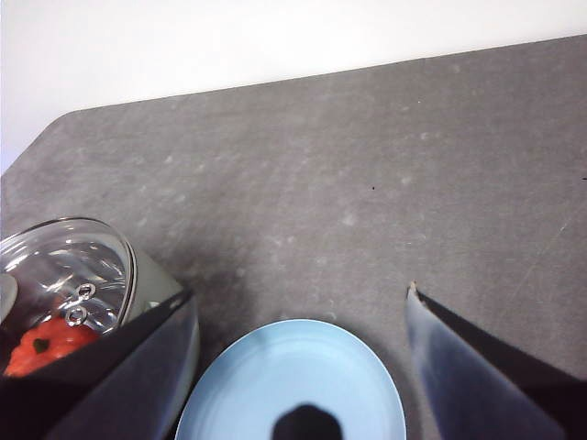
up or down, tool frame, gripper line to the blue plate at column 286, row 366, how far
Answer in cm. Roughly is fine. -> down 20 cm
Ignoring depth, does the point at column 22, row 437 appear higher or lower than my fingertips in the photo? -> lower
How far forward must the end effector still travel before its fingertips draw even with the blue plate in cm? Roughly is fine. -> 21 cm
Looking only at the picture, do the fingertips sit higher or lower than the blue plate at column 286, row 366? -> higher
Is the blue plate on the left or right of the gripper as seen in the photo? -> left
